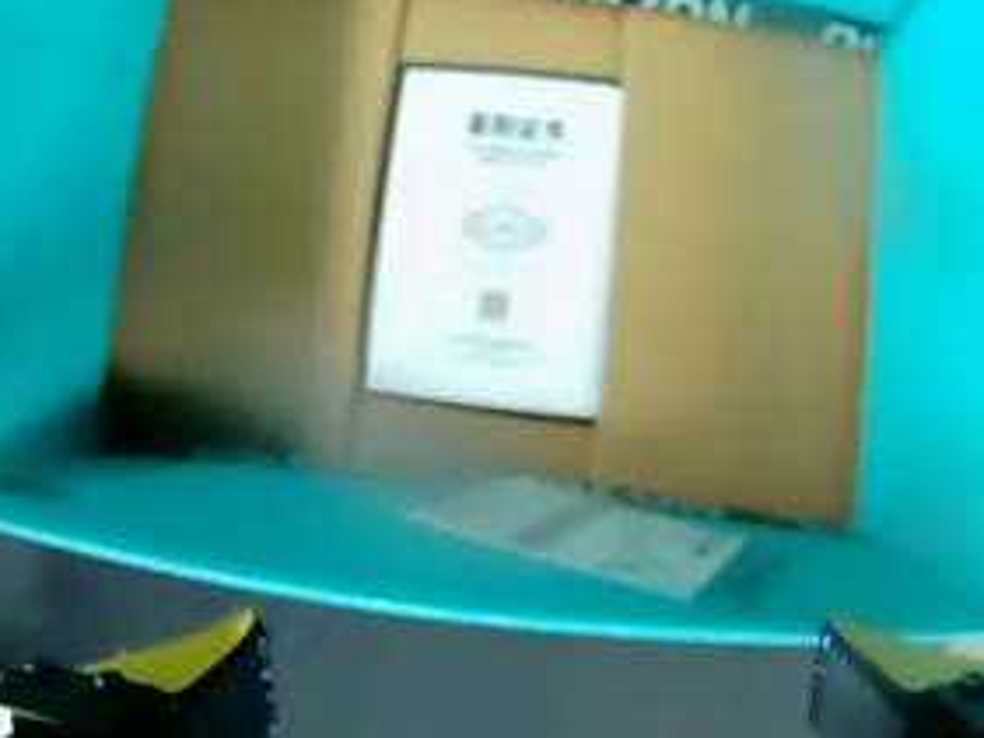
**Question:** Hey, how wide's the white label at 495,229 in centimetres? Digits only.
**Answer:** 10.9

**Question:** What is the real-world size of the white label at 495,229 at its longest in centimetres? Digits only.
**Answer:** 16.1

